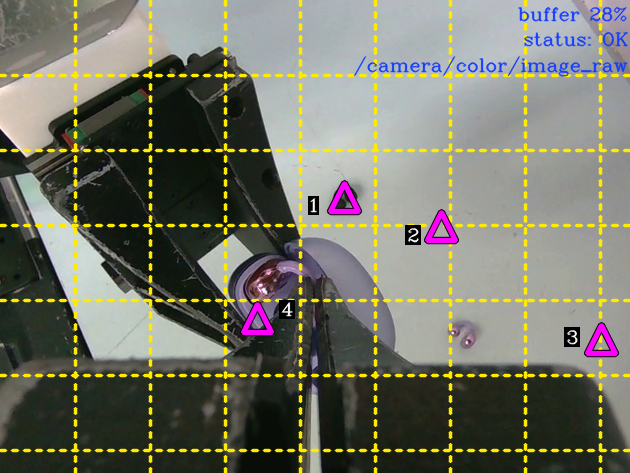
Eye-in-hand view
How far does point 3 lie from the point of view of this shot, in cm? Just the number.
46.0
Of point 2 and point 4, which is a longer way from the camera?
point 2
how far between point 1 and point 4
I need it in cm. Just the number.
31.4
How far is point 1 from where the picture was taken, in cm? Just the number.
46.0
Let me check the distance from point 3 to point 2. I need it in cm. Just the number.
21.5
